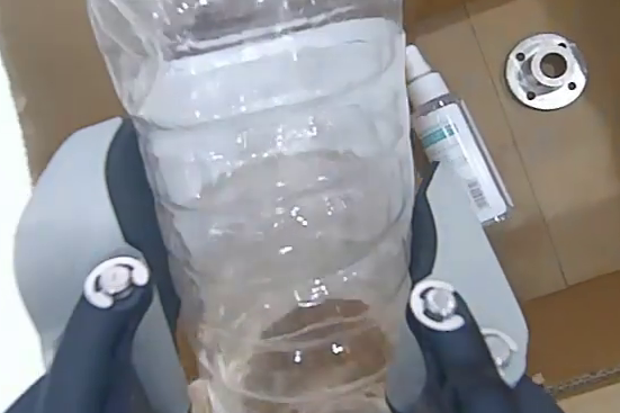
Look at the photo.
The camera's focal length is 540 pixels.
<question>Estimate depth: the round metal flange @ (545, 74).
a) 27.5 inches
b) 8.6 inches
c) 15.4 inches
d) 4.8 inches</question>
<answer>c) 15.4 inches</answer>
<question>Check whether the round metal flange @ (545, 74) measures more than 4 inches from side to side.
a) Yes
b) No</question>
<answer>b) No</answer>
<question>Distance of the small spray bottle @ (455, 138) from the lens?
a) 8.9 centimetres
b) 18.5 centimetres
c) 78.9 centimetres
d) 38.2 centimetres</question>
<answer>d) 38.2 centimetres</answer>
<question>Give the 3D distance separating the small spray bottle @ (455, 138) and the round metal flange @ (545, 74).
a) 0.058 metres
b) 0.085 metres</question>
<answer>b) 0.085 metres</answer>
